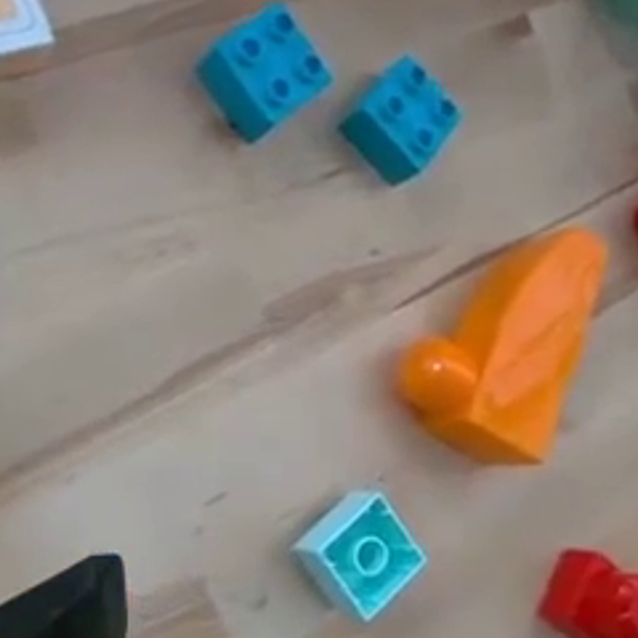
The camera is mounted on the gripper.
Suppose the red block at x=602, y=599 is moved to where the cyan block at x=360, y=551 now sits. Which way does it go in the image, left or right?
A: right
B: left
B
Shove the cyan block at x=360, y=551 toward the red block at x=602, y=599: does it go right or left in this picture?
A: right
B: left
A
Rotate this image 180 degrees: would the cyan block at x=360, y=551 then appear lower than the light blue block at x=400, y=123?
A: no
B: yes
A
